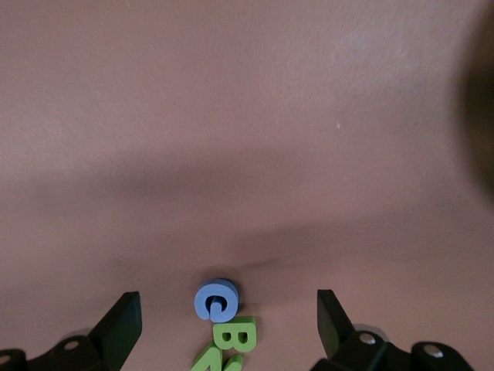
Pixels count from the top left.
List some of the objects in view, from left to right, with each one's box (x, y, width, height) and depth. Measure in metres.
- blue foam letter: [195, 278, 44, 45]; 0.215 m
- green foam letter: [213, 317, 44, 35]; 0.220 m

